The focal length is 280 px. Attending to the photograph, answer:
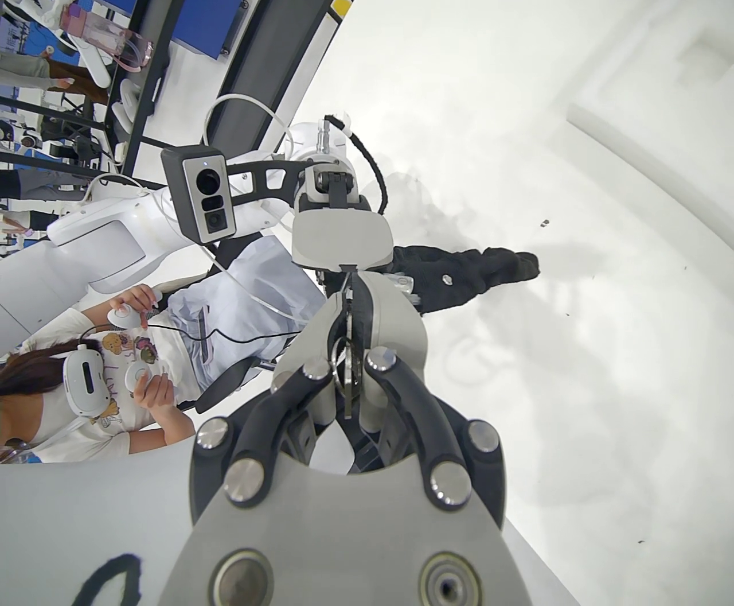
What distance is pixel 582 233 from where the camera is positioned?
0.29 meters

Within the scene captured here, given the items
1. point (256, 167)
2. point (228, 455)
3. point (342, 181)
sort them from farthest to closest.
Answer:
point (256, 167), point (342, 181), point (228, 455)

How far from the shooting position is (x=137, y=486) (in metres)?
0.26

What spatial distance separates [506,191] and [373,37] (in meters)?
0.34

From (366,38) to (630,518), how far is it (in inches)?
29.62

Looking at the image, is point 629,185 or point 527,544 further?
point 527,544

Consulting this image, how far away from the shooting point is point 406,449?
0.232 feet

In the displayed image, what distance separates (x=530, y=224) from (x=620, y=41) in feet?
0.71

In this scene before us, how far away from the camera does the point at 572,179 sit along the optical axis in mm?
290

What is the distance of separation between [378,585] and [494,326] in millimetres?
344

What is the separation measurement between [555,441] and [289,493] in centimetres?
37.7

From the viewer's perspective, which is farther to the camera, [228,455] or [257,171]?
[257,171]

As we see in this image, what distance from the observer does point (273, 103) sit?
2.892 ft

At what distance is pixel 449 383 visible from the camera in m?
0.38

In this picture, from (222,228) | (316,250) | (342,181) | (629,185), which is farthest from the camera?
(629,185)

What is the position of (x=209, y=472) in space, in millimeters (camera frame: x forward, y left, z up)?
(61, 35, -42)

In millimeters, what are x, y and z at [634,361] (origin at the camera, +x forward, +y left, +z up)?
(264, -289, -73)

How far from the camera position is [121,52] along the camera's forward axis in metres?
0.65

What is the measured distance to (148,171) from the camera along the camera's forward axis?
8.015 feet

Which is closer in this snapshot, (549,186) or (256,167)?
(256,167)

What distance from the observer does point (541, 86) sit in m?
0.30

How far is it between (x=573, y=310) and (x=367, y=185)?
13.11 inches

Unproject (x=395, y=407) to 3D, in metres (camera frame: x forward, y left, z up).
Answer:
(0.074, -0.010, -0.032)
